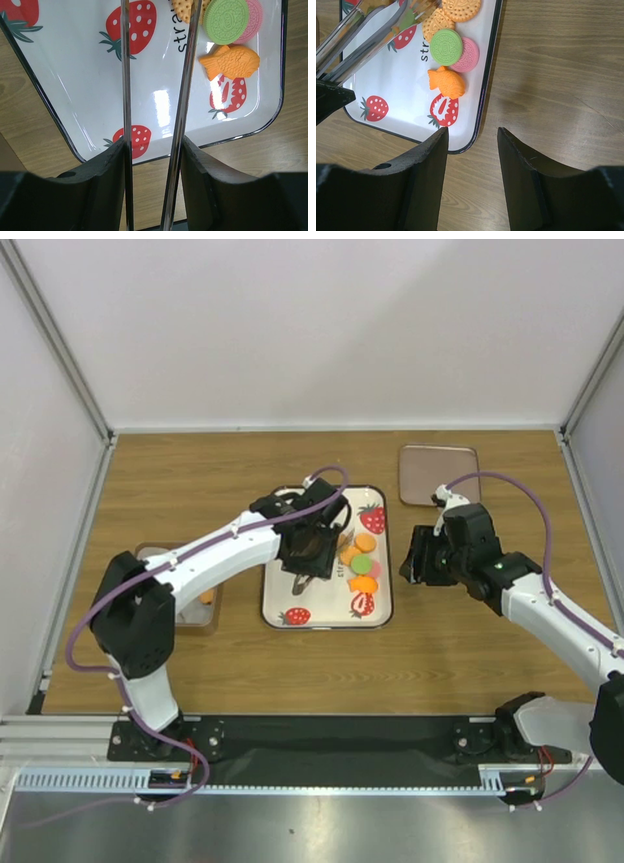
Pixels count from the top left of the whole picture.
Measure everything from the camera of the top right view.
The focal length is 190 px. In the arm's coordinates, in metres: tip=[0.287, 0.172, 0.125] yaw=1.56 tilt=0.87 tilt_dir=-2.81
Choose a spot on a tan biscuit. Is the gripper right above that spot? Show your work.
Tan biscuit: pixel (437, 24)
Spot straight below the gripper: (502, 123)
Error right in the picture ≈ -0.080 m
Error up in the picture ≈ 0.129 m
Picture right, in the arm's axes = (cos(yaw), sin(yaw)) = (cos(1.56), sin(1.56)) = (0.011, 1.000)
Picture up, in the arm's axes = (-sin(yaw), cos(yaw)) = (-1.000, 0.011)
Move = error right × picture right + error up × picture up = -0.080 × (0.011, 1.000) + 0.129 × (-1.000, 0.011) = (-0.130, -0.079) m
Goal = tip + move = (0.287, 0.172) + (-0.130, -0.079) = (0.157, 0.093) m
Length of the move = √((-0.130)² + (-0.079)²) = 0.152 m
Lined up (within 0.02 m)? 0.152 ≥ 0.02, so no
